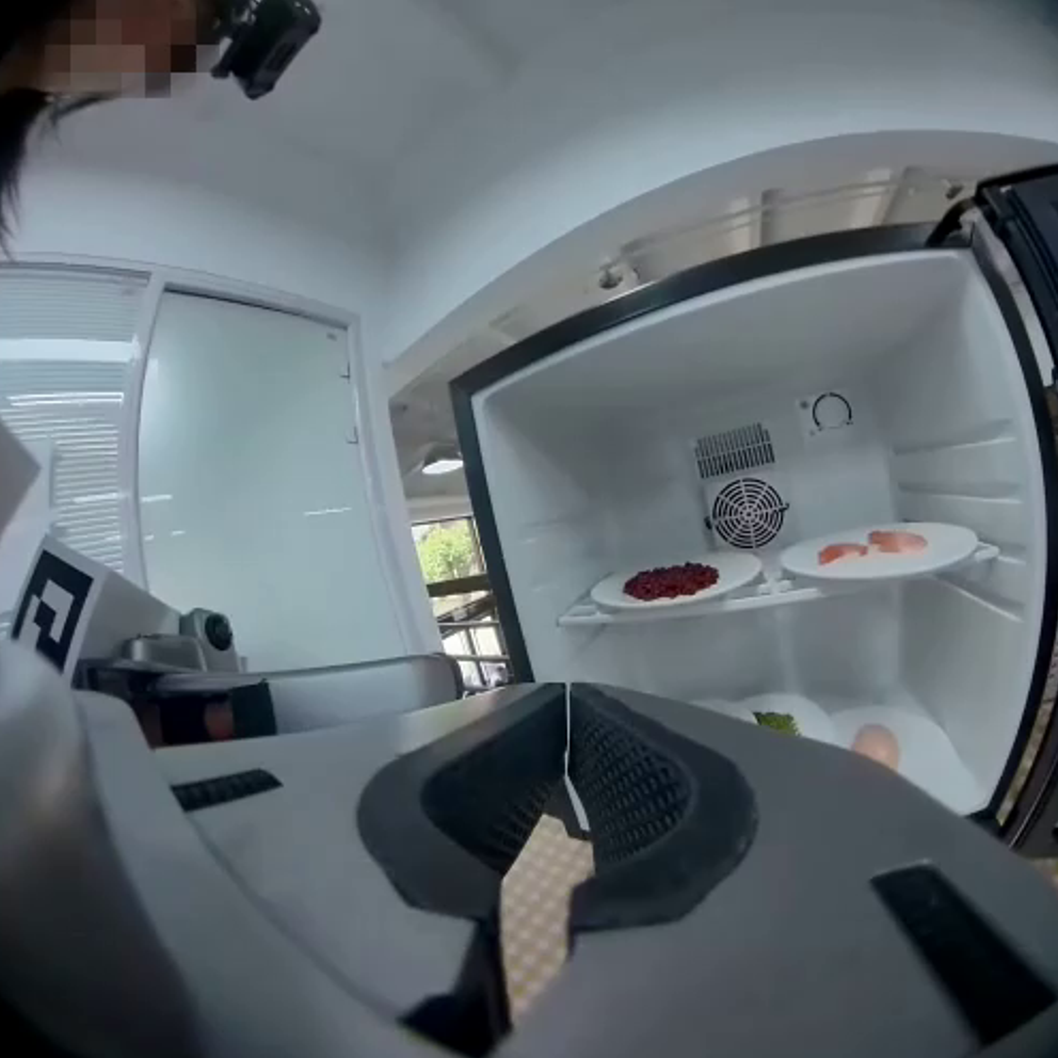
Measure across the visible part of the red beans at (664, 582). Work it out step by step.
Actual span ≈ 8.2 cm
Edge pixels: (623, 589), (716, 575)
Apparent span = √((716 − 623)² + (589 − 575)²) = 94 px
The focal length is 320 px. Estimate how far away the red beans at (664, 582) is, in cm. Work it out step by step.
Depth = focal length × actual span ÷ apparent span = 320 × 8.2 ÷ 94 = 27.9 cm
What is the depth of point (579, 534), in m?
0.34
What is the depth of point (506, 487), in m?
0.25
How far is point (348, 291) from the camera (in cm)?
129.4
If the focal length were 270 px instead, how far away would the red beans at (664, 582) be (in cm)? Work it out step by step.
Depth = focal length × actual span ÷ apparent span = 270 × 8.2 ÷ 94 = 23.6 cm
